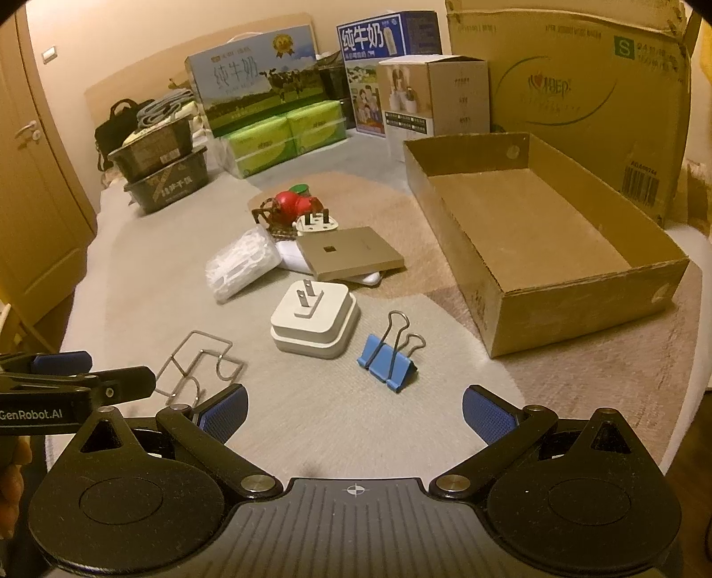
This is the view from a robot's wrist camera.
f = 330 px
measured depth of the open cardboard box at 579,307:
20.6 cm
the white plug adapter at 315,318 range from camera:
26.1 cm
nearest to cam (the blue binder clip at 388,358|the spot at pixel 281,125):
The blue binder clip at 388,358
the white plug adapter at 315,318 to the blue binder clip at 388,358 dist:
6.7 cm
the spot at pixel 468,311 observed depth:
27.8 cm
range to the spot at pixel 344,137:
69.2 cm
